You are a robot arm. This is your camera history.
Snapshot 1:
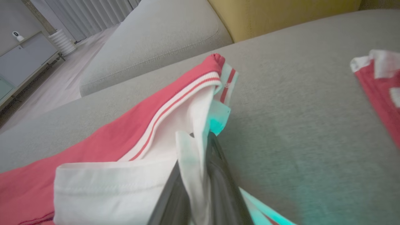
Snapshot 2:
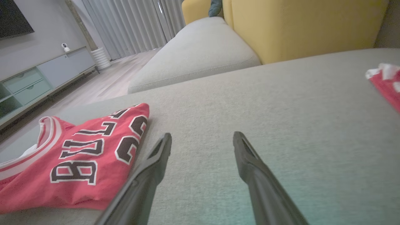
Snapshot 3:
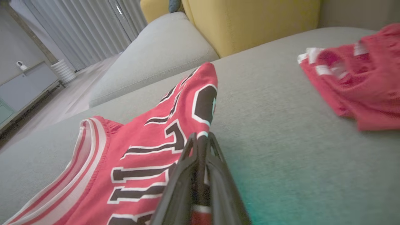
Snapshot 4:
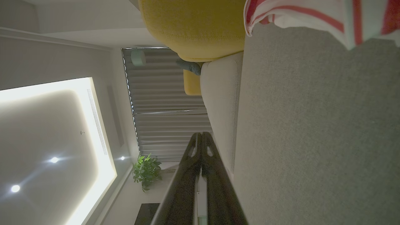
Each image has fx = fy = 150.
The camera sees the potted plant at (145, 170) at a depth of 3509 mm.
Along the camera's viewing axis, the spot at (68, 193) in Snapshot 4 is 2363 mm out.
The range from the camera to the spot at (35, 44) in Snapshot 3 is 2507 mm.
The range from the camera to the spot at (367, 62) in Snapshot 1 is 143 mm.
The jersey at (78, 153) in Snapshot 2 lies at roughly 180 mm from the camera.
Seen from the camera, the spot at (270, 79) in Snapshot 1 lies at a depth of 182 mm.
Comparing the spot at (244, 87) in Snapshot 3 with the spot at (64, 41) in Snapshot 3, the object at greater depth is the spot at (64, 41) in Snapshot 3.
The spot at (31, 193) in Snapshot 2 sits 158 mm from the camera.
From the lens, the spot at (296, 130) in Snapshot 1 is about 132 mm away.
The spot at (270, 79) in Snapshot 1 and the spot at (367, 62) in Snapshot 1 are 91 mm apart.
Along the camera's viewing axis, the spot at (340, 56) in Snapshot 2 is 312 mm out.
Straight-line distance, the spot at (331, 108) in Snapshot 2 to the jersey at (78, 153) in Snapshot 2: 313 mm.
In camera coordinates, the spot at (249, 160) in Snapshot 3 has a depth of 150 mm.
